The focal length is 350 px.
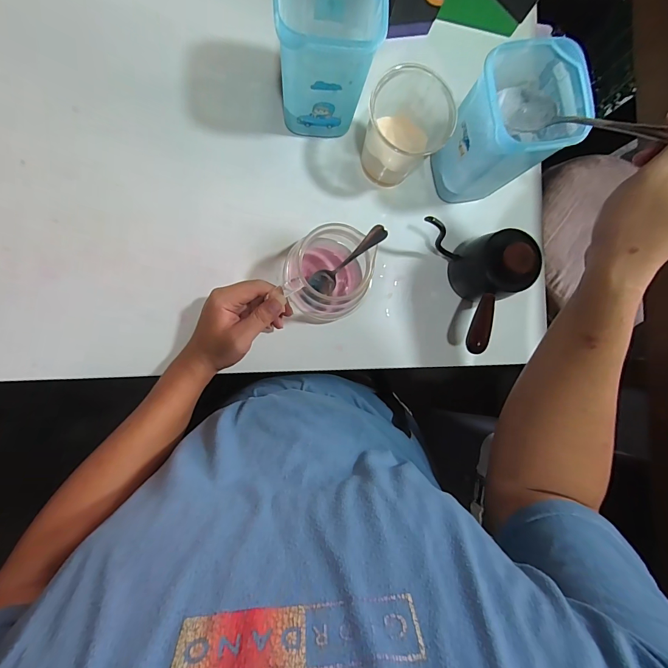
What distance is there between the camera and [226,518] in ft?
0.690

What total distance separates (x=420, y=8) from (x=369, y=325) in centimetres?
38.7

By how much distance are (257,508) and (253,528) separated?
18 millimetres

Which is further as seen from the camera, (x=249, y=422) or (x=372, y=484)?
(x=249, y=422)

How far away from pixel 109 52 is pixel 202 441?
0.487 m

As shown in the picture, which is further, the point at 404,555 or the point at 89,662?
the point at 404,555

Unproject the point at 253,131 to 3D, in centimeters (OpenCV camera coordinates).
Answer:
(-10.2, -25.7, 44.5)

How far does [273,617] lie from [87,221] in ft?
1.494

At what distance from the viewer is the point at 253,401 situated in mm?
351

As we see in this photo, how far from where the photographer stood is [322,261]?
438mm

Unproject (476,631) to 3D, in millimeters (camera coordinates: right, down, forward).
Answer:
(65, 135, 159)

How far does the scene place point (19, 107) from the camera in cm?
40.5

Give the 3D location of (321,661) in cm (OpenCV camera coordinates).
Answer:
(-0.5, 13.5, 14.5)

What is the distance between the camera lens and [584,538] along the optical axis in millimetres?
259

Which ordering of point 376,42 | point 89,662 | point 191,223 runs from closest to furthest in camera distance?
point 89,662
point 376,42
point 191,223

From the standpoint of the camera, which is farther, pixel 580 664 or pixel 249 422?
pixel 249 422

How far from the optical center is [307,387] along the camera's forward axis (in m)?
0.413

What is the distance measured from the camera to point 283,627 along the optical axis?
6.04 inches

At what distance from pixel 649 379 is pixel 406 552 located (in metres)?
0.385

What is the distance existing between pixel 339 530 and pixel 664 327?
40.9 centimetres

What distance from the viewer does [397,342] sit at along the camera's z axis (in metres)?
0.450

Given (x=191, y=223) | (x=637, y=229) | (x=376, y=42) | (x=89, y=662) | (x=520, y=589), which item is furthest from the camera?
(x=191, y=223)

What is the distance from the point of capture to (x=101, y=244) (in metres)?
0.421
